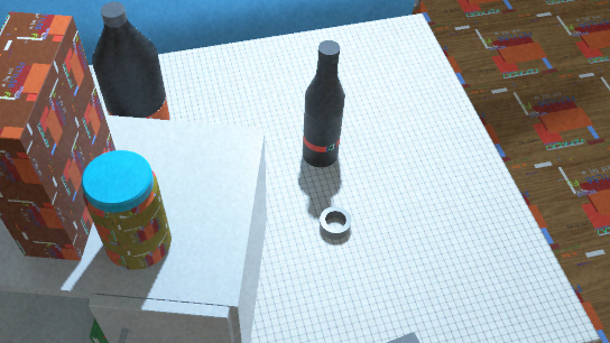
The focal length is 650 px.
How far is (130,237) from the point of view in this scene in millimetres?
650

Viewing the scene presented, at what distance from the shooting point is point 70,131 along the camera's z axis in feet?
2.154

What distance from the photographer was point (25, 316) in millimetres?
859

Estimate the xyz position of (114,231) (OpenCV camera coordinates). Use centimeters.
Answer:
(-18.9, 6.0, 64.0)

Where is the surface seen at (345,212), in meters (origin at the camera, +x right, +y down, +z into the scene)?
(0.062, 0.063, 0.997)

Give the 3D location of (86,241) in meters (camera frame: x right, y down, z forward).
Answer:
(-0.246, 0.079, 0.727)

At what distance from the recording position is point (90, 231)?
0.736 m

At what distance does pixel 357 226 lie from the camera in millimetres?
1004

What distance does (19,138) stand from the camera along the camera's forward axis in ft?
1.798

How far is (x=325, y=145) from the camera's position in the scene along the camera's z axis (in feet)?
3.369

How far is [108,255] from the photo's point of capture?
70.2 cm

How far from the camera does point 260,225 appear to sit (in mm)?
898

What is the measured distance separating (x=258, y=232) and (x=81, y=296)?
255mm
